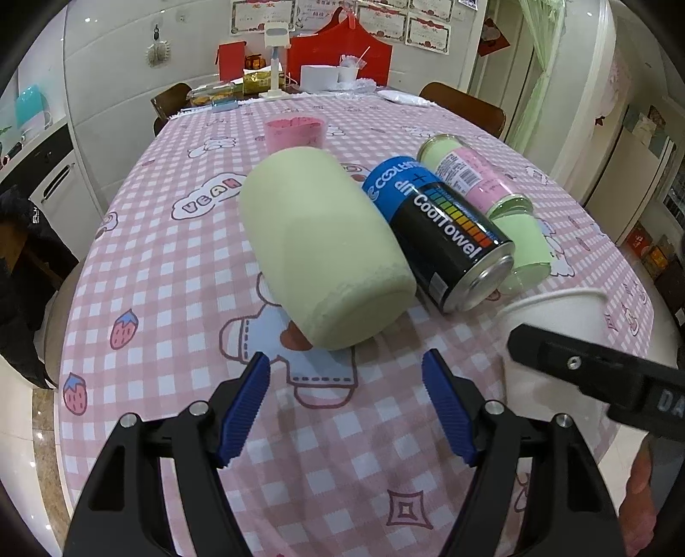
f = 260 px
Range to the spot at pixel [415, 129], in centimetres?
It's 44.8 cm away.

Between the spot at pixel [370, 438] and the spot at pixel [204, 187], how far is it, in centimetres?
That's roughly 28.3 cm.

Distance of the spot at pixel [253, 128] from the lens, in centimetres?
Depth: 37.7 cm.

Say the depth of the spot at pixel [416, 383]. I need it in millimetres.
That's 141 mm.

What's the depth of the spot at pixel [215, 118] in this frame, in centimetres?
Roughly 42.8 cm from the viewpoint.

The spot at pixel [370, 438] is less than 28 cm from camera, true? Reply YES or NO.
YES.

